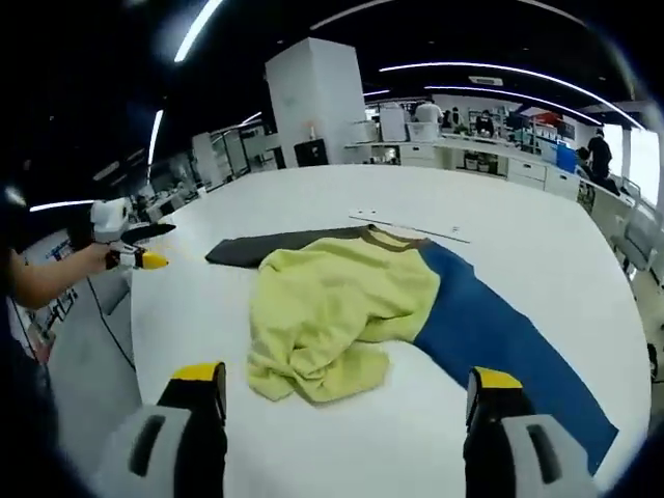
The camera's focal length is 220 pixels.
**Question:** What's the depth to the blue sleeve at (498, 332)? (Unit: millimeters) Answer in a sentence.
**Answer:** From where the picture was taken, the blue sleeve at (498, 332) is about 204 millimeters away.

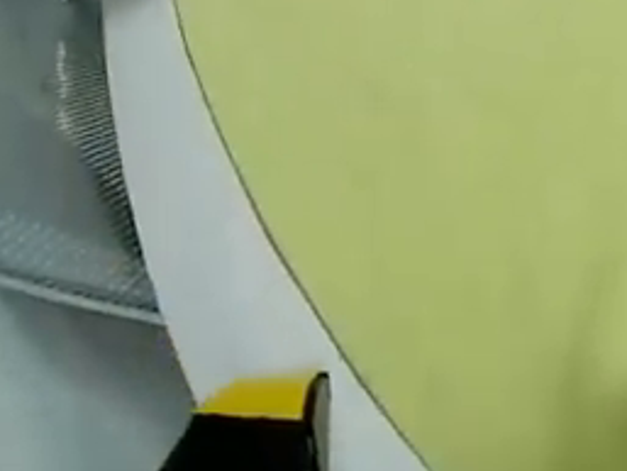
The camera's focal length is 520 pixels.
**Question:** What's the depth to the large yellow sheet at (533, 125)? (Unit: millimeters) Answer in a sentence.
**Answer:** From where the picture was taken, the large yellow sheet at (533, 125) is about 144 millimeters away.

